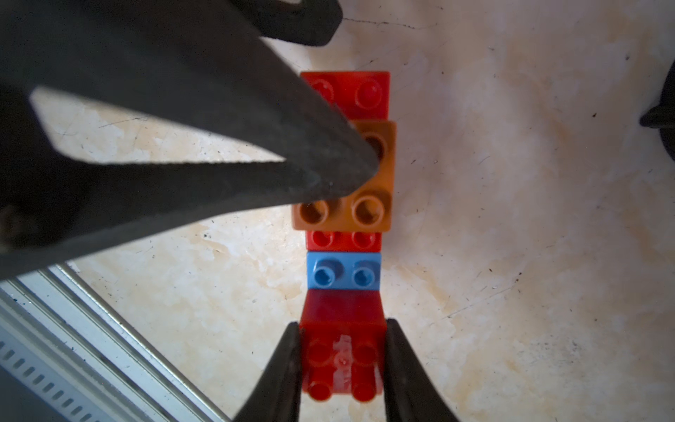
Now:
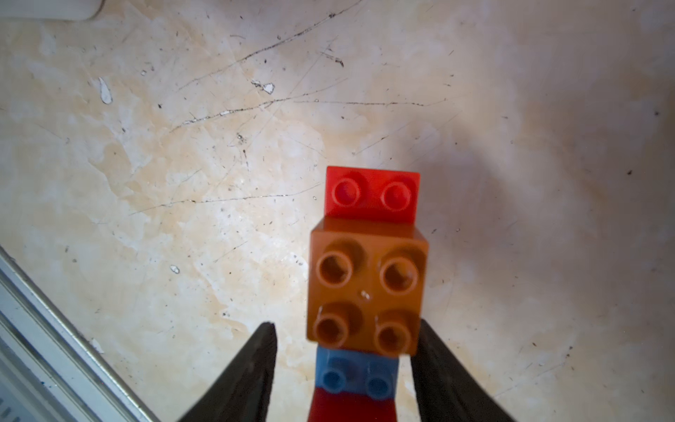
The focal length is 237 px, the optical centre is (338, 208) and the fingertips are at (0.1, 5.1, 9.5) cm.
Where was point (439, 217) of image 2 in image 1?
[419, 148]
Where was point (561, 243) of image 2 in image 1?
[525, 179]
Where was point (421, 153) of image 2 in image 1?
[408, 80]
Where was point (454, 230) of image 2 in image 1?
[431, 161]
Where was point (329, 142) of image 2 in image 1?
[316, 61]
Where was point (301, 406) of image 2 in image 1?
[280, 322]
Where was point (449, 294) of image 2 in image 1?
[422, 222]
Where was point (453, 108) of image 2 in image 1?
[443, 34]
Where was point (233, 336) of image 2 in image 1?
[214, 257]
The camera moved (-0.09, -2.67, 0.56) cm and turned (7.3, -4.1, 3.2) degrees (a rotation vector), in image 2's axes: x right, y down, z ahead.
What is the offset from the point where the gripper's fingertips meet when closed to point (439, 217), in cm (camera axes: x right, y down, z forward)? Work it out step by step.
In image 1: (419, 148)
Lens distortion: small, but non-square pixels can throw off triangulation
Estimated depth: about 15.6 cm
Right of the camera = (x - centre x) * depth / focal length = (439 - 338) * 15.6 / 237 = 6.6 cm
Down from the camera = (y - centre y) * depth / focal length = (217 - 208) * 15.6 / 237 = 0.6 cm
From the fingertips = (right, down, depth) - fingertips = (6.6, 0.6, 15.6) - (0.1, 5.1, 9.5) = (6.5, -4.5, 6.1) cm
Between the fingers? no
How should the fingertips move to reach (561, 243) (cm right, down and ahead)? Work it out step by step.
In image 1: (525, 179)
Lens distortion: small, but non-square pixels can throw off triangulation
Estimated depth: about 15.0 cm
Right of the camera = (x - centre x) * depth / focal length = (561 - 338) * 15.0 / 237 = 14.1 cm
Down from the camera = (y - centre y) * depth / focal length = (243 - 208) * 15.0 / 237 = 2.2 cm
From the fingertips = (right, down, depth) - fingertips = (14.1, 2.2, 15.0) - (0.1, 5.1, 9.5) = (14.0, -2.9, 5.5) cm
Between the fingers? no
